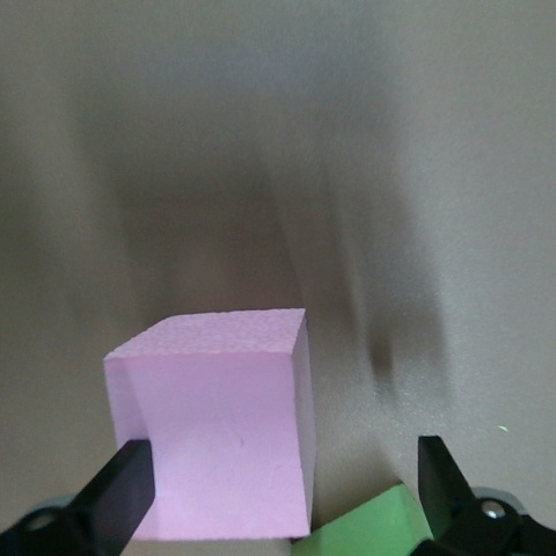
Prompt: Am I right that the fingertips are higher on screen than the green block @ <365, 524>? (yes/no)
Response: Yes

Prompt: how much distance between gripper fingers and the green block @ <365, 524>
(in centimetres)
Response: ~5.8 centimetres

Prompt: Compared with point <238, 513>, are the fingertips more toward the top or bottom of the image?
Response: Top

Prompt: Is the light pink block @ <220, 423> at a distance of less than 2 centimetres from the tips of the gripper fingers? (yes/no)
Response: No

